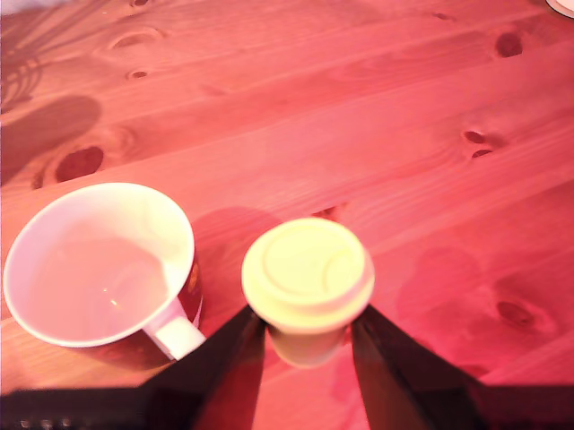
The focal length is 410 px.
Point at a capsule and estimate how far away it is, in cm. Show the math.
Position in the image: (308, 274)
Endpoints: (261, 316), (369, 255)
Span in the image = sqrt((369 - 261)^2 + (316 - 255)^2) = 124 px
Physical span ≈ 3.0 cm
Distance = focal length * physical span / span in the image = 410 * 3.0 / 124 = 9.9 cm
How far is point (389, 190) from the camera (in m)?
0.302
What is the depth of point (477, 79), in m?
0.369
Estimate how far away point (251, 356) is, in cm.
10.9
